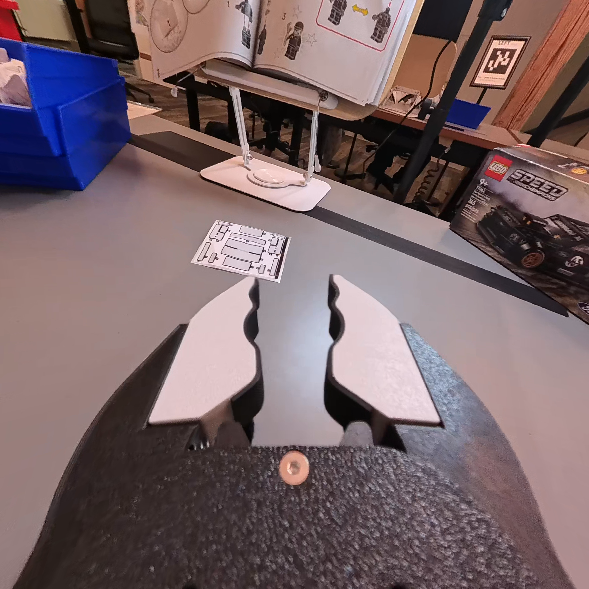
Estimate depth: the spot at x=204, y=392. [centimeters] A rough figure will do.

7 centimeters from the camera.

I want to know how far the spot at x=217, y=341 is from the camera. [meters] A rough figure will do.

I'd estimate 0.09 meters.

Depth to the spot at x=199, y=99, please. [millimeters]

That's 4121 millimeters.

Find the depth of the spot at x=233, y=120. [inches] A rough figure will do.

Around 86 inches.

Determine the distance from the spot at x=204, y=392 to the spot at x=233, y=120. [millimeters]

Around 2679 millimeters, point to point.

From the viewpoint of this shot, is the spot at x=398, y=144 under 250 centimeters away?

yes

